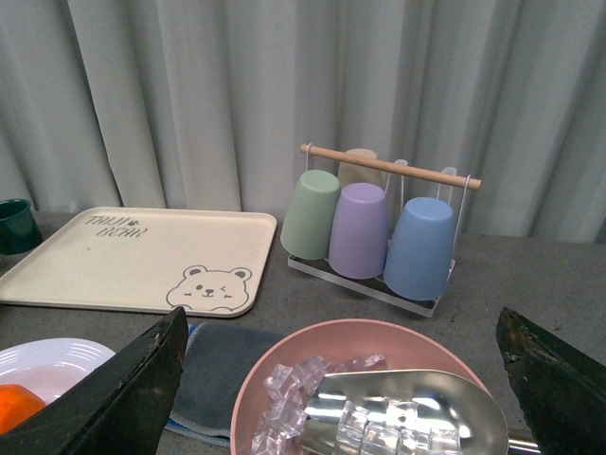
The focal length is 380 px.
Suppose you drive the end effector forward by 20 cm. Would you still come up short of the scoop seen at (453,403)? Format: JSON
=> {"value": false}
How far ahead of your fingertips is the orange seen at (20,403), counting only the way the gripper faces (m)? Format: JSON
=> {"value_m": 0.14}
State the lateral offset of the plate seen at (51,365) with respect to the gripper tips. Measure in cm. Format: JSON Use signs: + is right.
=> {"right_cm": -29}
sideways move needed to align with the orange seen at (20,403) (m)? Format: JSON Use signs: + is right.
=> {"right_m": -0.27}
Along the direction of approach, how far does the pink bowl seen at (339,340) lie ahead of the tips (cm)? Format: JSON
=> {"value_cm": 19}
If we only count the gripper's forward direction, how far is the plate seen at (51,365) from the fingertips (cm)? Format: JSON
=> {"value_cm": 21}
